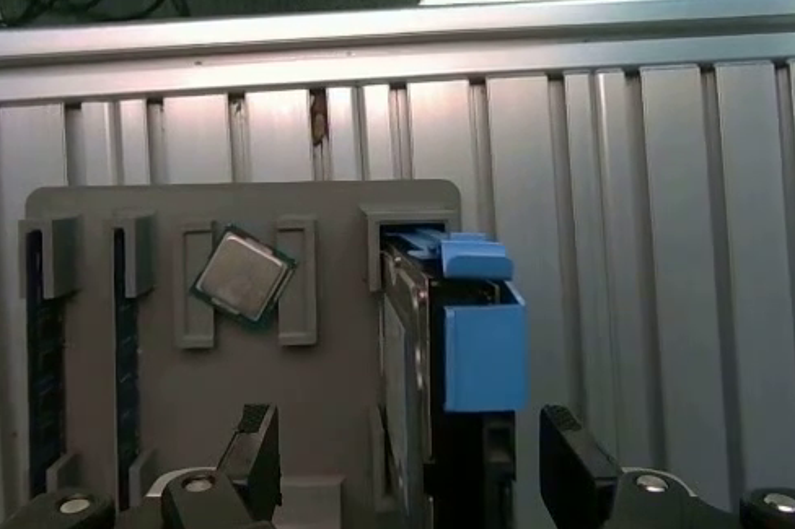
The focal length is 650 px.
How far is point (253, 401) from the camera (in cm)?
30.6
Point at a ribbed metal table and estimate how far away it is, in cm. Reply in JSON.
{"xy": [668, 267], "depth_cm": 32.7}
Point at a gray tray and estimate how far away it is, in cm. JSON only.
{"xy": [344, 204], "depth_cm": 31.0}
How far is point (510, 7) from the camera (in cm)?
32.4
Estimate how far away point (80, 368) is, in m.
0.301
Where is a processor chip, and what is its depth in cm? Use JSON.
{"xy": [241, 274], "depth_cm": 29.5}
